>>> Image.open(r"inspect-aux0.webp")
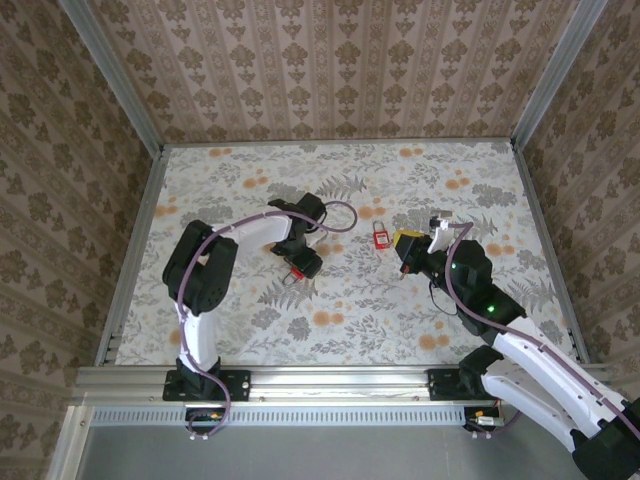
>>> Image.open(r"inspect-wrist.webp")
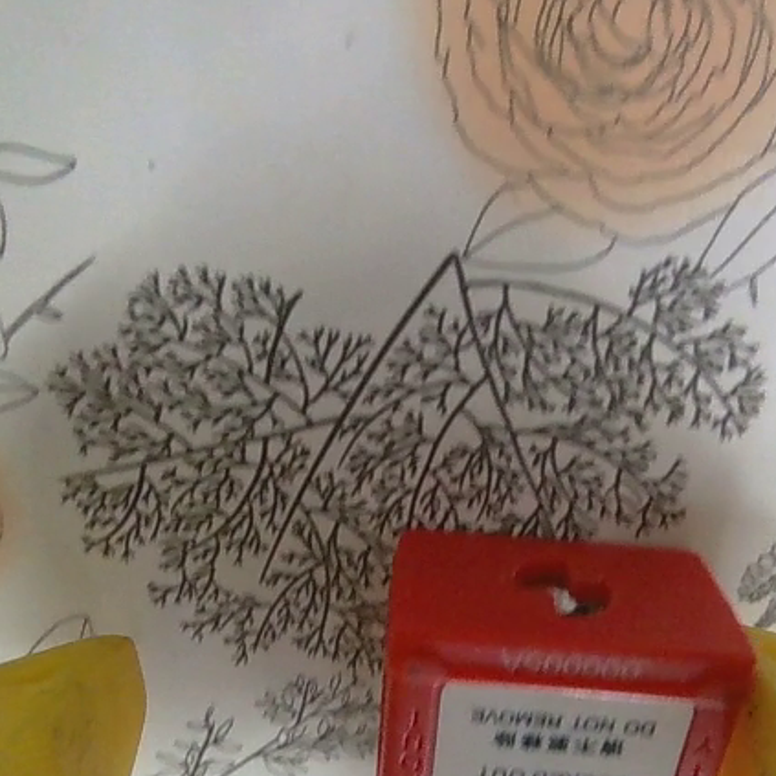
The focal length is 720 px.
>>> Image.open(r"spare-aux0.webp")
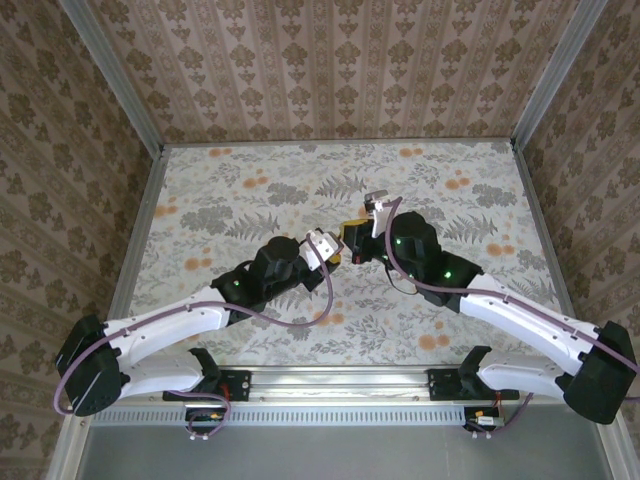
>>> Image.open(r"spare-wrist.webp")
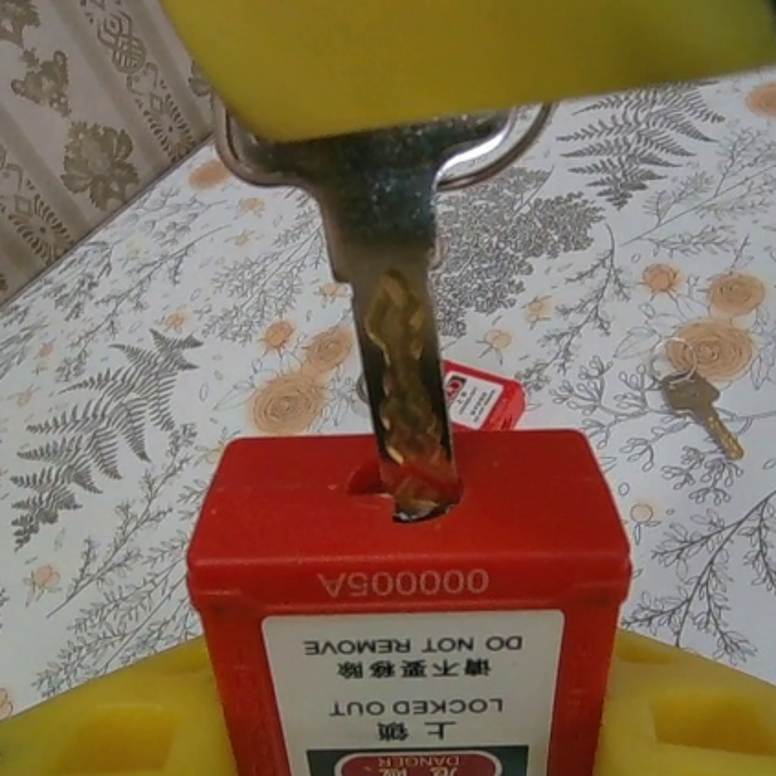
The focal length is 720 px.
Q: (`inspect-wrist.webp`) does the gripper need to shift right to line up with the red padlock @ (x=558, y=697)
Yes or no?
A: yes
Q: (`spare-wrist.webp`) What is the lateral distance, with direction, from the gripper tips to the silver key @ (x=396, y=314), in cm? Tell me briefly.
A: Estimate: 0.2 cm left.
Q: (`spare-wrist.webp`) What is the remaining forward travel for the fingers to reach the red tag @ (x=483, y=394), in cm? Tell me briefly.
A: Around 24.0 cm to go.
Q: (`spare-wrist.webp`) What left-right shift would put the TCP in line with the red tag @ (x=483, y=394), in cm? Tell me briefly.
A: 3.8 cm right, more or less.
